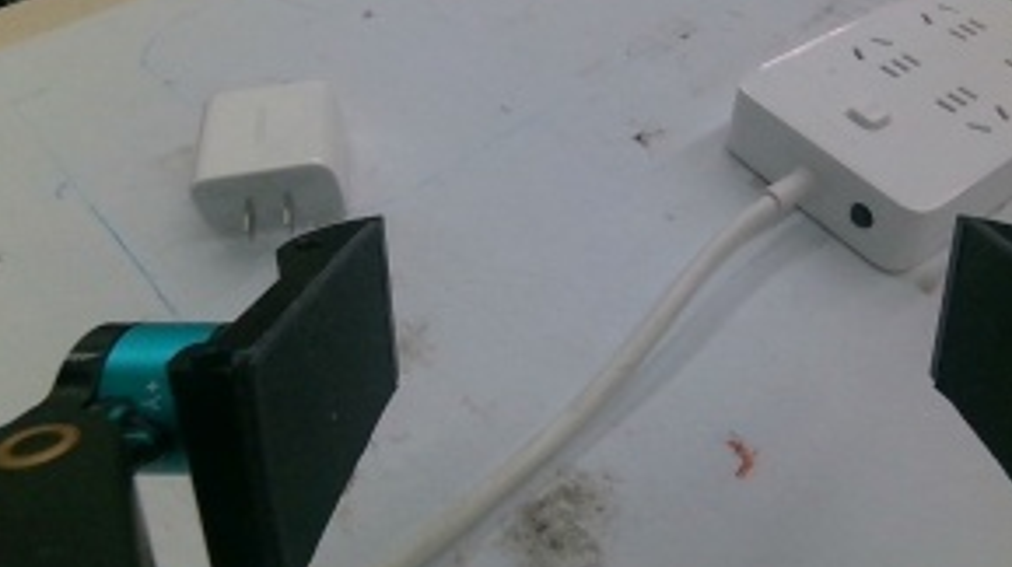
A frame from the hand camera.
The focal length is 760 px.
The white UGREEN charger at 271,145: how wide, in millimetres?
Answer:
46
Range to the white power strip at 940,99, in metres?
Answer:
0.270
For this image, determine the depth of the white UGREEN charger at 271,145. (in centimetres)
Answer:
25.4
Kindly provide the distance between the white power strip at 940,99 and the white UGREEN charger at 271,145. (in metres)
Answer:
0.233
